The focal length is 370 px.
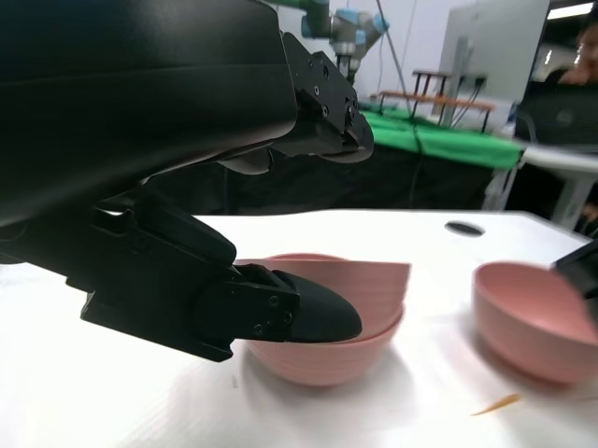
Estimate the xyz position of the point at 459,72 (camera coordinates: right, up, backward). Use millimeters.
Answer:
(657, 644, -1557)

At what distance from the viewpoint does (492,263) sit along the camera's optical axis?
1.084 feet

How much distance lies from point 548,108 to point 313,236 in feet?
4.605

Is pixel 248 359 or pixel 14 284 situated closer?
pixel 248 359

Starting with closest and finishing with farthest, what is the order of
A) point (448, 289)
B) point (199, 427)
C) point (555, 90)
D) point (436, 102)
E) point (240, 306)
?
point (240, 306), point (199, 427), point (448, 289), point (436, 102), point (555, 90)

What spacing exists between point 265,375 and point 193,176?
67.9 centimetres

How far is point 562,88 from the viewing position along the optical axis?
139.4 centimetres

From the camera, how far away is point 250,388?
24.2cm

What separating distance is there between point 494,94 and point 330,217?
1256mm

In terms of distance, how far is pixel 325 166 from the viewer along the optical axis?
0.923 m

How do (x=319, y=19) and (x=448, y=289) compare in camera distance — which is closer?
(x=448, y=289)

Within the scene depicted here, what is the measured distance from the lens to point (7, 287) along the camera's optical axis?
31.1 cm

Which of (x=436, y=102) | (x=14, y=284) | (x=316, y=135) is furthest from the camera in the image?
(x=436, y=102)

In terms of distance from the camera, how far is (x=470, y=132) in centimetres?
124.8

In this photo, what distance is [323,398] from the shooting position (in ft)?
0.792

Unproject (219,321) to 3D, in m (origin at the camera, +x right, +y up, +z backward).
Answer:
(-0.023, -0.027, -0.100)

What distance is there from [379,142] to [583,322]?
0.690 m

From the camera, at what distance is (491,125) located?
153.8cm

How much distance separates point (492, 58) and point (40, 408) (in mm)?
1700

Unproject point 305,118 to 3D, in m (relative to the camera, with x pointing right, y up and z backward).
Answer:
(0.000, 0.034, -0.120)

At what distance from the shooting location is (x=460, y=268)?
1.480ft

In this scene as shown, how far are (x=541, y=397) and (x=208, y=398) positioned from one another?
231mm

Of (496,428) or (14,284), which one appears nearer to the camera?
(496,428)
